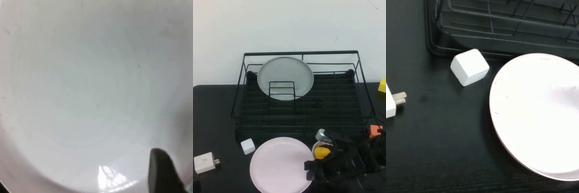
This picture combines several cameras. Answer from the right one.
Find the distance between the white cube at (470, 66) and the camera. In millimetres, please. Leave out the unit. 415
What does the white cube at (470, 66) measure across in millimetres? Leave out the unit. 44
Work out how far the pale pink plate at (549, 117) is from the camera's viewpoint. In millimetres, please. Leave out the unit. 448
Say how far the pale pink plate at (549, 117) is from the white cube at (470, 66). In millimetres, please. Leave out the unit. 127
